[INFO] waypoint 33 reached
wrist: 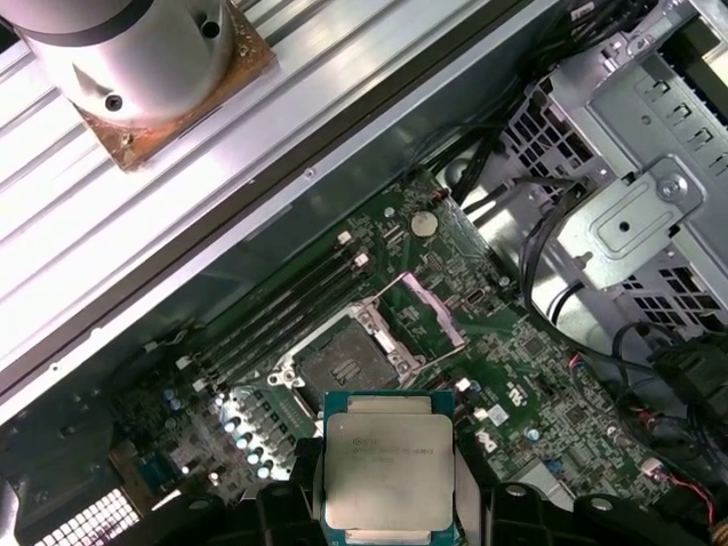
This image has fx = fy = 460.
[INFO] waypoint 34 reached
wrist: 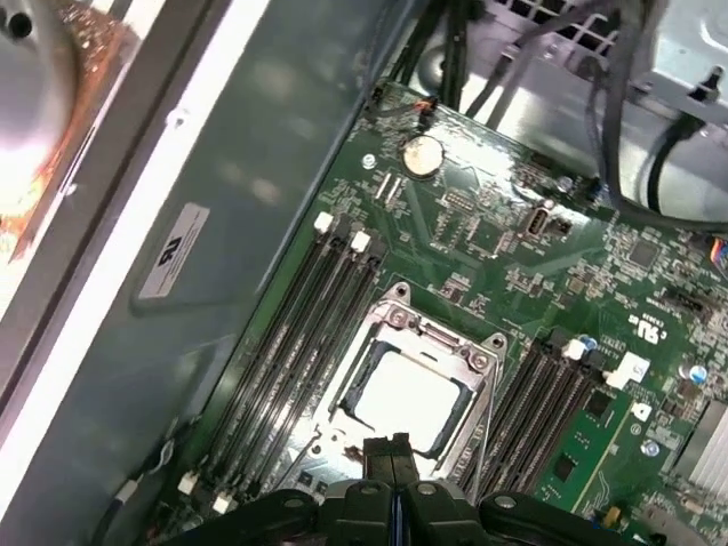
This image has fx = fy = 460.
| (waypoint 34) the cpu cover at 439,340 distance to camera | 9.0 inches |
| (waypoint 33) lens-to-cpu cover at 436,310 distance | 13.2 inches |
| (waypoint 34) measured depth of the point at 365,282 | 9.1 inches |
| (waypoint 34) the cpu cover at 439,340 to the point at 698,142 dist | 6.9 inches |
